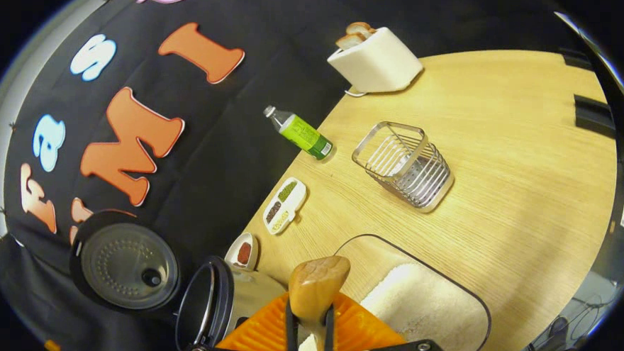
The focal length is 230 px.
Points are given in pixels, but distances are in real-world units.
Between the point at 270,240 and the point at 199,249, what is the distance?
0.39m

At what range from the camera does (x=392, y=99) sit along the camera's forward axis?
0.52 metres

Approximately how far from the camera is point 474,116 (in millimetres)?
292

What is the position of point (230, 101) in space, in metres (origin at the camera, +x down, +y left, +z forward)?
(-0.283, 0.267, 0.679)

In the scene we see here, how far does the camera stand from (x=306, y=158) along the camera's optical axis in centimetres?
72.0

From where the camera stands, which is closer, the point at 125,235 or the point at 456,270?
the point at 456,270

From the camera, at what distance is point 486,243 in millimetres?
185

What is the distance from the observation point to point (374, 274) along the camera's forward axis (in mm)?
275

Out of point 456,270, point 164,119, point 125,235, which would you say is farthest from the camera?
point 164,119

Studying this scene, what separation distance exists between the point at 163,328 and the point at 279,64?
4.492 ft

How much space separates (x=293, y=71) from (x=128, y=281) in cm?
82.7

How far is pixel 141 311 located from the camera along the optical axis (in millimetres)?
256

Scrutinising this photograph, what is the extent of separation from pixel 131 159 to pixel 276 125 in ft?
1.69

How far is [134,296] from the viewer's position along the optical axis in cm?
26.1

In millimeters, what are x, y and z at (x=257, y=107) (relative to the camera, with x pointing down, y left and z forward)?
(-263, 183, 720)

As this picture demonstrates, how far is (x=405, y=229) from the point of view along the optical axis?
0.943 ft

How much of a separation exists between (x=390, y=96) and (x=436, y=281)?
50.9cm

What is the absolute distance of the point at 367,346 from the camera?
0.07 meters

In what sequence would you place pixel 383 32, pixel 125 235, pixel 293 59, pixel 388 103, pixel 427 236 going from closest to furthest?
pixel 427 236 → pixel 125 235 → pixel 383 32 → pixel 388 103 → pixel 293 59

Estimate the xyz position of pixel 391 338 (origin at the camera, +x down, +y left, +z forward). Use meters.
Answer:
(0.081, -0.036, 0.071)

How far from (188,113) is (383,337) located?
0.77m

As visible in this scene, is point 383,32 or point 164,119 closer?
point 383,32

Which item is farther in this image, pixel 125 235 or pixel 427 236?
pixel 125 235
